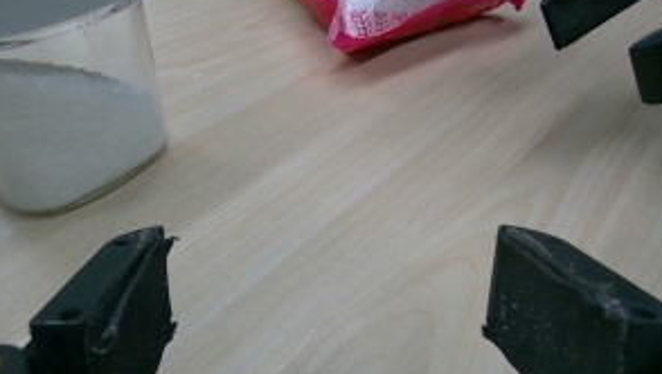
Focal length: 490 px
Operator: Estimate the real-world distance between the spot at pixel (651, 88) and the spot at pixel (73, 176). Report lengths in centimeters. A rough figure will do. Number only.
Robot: 19
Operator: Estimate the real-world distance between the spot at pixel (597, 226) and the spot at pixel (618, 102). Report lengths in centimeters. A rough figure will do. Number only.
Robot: 11
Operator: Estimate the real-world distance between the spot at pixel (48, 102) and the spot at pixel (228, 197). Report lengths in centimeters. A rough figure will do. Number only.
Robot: 7
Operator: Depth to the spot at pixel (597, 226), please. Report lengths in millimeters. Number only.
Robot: 195
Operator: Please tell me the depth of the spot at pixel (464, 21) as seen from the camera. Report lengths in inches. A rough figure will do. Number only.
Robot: 14
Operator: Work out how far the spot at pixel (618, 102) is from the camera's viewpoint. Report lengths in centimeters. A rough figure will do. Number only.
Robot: 27
